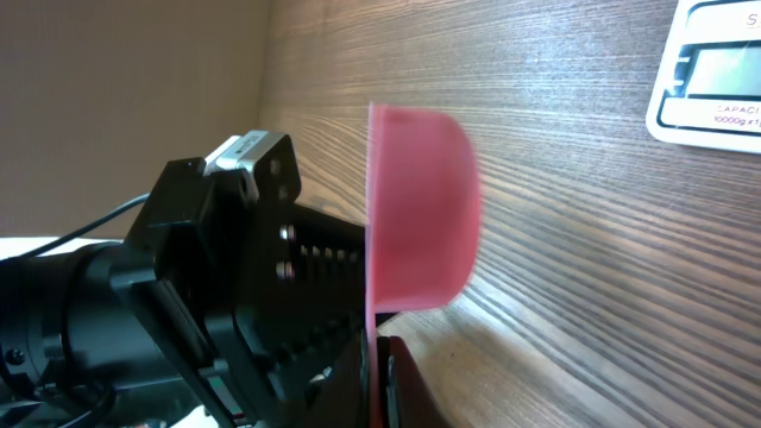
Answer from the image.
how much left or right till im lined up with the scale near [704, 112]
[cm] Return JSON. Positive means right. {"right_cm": 15.1}
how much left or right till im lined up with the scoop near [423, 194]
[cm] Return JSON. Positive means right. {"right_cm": 1.4}
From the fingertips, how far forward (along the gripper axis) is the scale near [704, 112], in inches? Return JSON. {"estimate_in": 4.3}
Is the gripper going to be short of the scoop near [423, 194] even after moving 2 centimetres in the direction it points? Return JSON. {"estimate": true}
